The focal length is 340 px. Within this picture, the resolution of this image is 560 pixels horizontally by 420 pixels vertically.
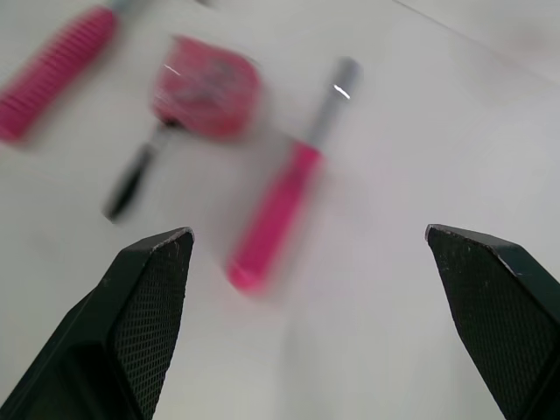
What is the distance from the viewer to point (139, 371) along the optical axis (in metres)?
0.064

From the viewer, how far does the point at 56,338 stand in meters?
0.057

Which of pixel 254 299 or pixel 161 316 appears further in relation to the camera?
pixel 254 299

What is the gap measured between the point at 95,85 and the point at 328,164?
14.4 cm

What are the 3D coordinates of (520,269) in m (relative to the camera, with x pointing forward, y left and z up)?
(0.067, -0.047, -0.011)

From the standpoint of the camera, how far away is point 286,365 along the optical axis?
0.158 meters

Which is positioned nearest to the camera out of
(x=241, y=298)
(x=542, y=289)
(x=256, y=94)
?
(x=542, y=289)

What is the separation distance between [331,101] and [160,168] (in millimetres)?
115

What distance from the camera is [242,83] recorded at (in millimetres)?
205

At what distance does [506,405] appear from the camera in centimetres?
6.8

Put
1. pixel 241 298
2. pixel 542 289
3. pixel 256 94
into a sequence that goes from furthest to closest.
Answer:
pixel 256 94, pixel 241 298, pixel 542 289

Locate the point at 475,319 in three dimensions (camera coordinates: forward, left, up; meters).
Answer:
(0.078, -0.044, -0.025)

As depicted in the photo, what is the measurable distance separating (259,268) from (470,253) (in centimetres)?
9.8

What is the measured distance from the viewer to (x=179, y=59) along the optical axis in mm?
200

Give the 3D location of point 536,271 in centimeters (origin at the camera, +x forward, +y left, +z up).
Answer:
(6.6, -5.0, -1.2)

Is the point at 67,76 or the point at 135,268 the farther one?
the point at 67,76

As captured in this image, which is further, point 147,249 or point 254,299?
point 254,299

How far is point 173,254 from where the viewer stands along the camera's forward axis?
8.6cm

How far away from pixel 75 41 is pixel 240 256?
0.517ft

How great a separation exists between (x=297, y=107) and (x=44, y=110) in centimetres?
14.2

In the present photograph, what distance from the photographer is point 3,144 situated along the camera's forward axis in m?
0.178

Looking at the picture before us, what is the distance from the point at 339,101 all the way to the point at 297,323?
0.141m

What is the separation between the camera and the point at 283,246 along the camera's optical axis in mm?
180
